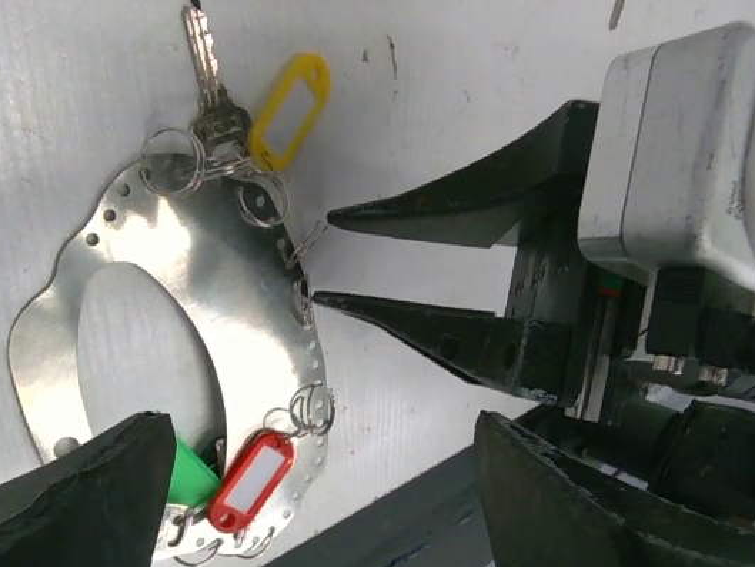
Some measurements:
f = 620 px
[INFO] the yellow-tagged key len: 5.0 centimetres
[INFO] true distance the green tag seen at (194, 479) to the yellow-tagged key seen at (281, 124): 14.7 centimetres
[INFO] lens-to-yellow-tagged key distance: 24.2 centimetres
